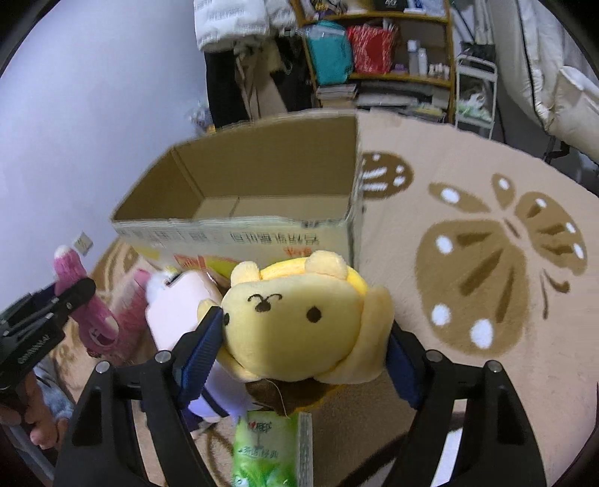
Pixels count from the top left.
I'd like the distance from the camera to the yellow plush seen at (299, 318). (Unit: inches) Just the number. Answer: 3.7
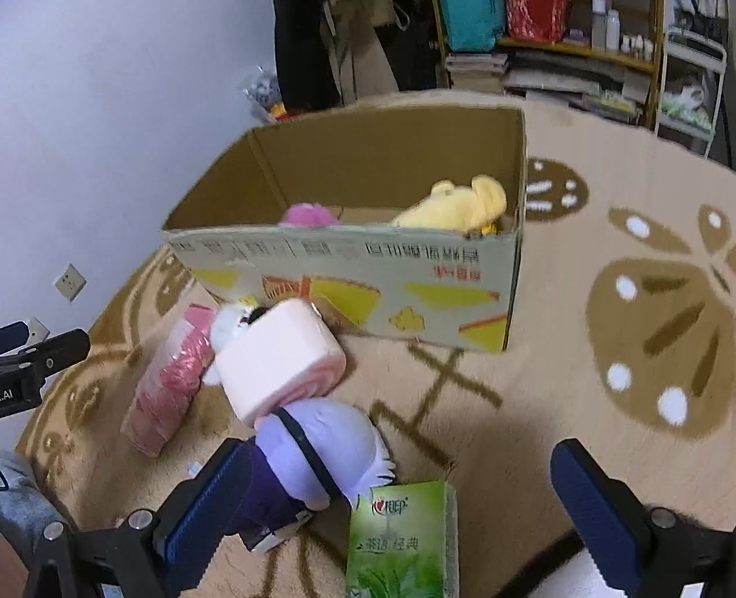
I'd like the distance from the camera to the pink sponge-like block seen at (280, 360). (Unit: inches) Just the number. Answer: 8.3
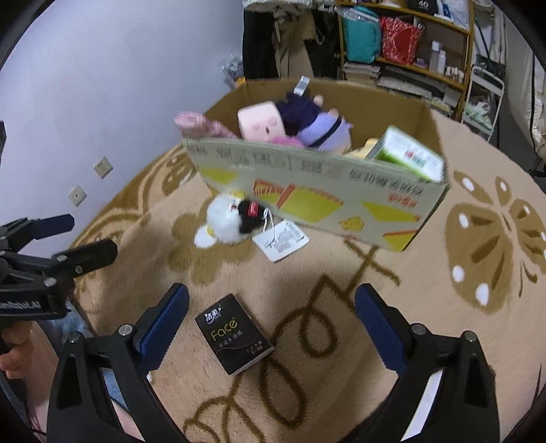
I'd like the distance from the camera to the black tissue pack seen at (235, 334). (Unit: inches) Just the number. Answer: 6.3
